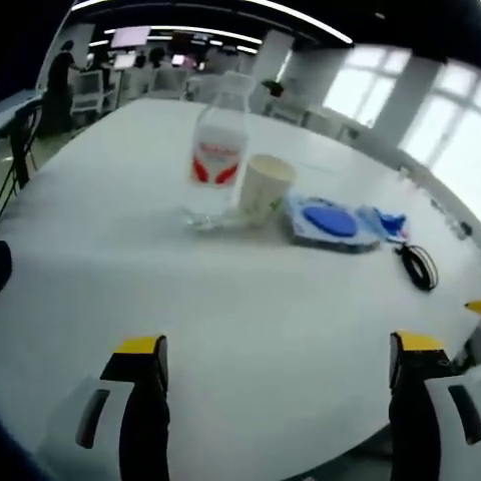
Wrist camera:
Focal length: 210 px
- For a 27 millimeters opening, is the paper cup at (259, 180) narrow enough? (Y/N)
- N
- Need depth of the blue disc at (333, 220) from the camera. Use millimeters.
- 348 millimeters
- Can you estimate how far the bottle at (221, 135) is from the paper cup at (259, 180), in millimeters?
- 73 millimeters
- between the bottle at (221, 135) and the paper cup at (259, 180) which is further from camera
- the paper cup
